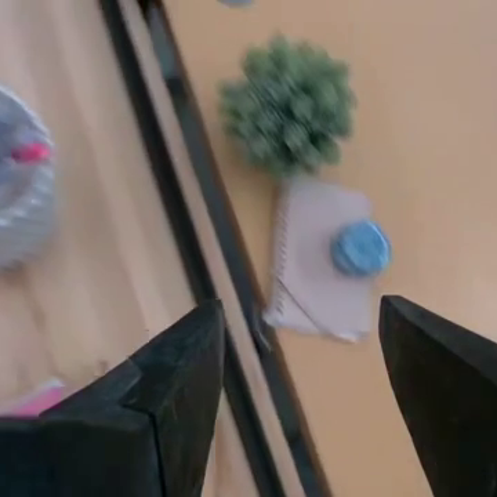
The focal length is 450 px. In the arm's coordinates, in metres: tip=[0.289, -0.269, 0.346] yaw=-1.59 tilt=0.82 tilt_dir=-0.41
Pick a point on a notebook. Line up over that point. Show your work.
Notebook: pixel (322, 301)
Where the gripper would land: (129, 398)
Error right in the picture: about 0.199 m
Error up in the picture: about 0.109 m
Picture right, in the arm's axes = (cos(yaw), sin(yaw)) = (cos(-1.59), sin(-1.59)) = (-0.019, -1.000)
Picture up, in the arm's axes = (-sin(yaw), cos(yaw)) = (1.000, -0.019)
Move = error right * picture right + error up * picture up = 0.199 * (-0.019, -1.000) + 0.109 * (1.000, -0.019) = (0.105, -0.201) m
New position = tip + move = (0.289, -0.269) + (0.105, -0.201) = (0.394, -0.470) m
Distance to move = sqrt(0.105^2 + (-0.201)^2) = 0.227 m
Lined up to begin with (within 0.02 m)? 0.227 >= 0.02, so no
